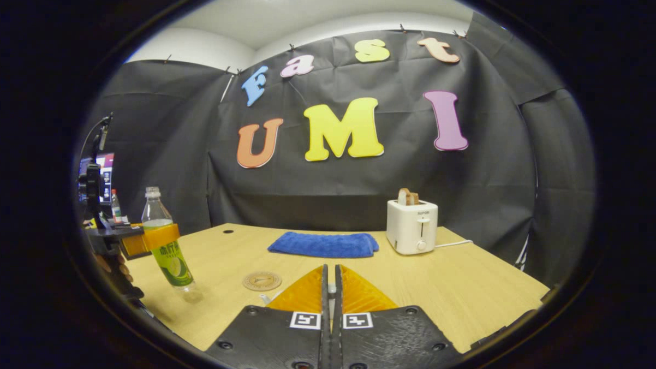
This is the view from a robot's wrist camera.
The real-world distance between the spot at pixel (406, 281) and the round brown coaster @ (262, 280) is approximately 0.334 m.
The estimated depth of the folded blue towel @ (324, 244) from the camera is 0.585 m.
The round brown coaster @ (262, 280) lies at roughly 0.342 m from the camera.
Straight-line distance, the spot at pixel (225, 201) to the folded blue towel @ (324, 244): 0.831 m.
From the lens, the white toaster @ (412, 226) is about 0.455 m away.
